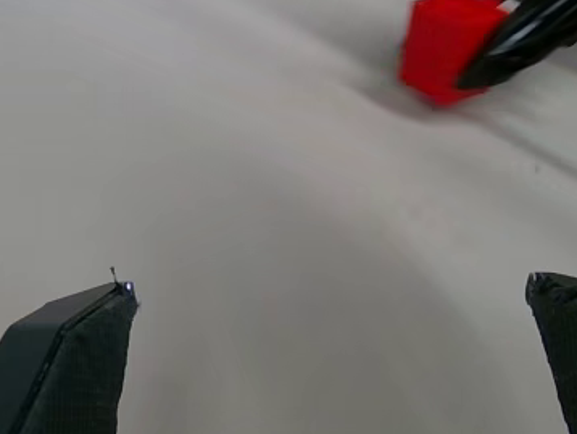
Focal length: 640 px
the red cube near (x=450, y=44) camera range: 28.2 centimetres
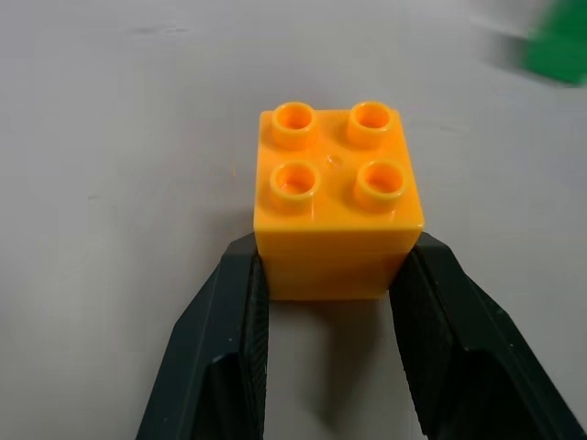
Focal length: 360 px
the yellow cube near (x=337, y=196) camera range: 7.4 centimetres
